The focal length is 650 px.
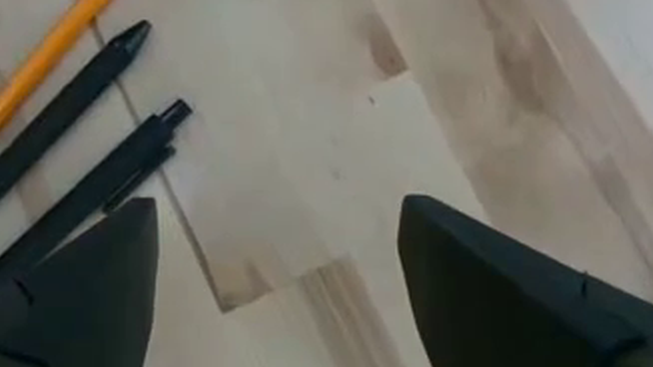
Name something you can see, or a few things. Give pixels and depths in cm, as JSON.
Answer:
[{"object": "orange pencil", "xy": [28, 92], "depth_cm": 20.4}]

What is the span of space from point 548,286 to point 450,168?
0.139 meters

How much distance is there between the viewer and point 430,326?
3.98 inches

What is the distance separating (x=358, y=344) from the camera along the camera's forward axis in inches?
8.31

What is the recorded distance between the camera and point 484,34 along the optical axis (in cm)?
22.1

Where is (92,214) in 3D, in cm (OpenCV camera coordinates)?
(-7.5, 1.0, 20.5)

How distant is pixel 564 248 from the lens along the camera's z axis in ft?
0.721

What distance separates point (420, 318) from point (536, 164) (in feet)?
0.426

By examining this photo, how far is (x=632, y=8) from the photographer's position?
226mm

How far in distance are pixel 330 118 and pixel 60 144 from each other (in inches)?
3.50

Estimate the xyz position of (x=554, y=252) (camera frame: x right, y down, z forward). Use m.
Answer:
(0.070, 0.021, 0.219)

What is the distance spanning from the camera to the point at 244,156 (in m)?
0.210

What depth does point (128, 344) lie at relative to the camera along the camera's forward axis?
0.085m

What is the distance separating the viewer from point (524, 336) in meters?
0.078

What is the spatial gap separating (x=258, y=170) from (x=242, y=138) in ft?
0.038
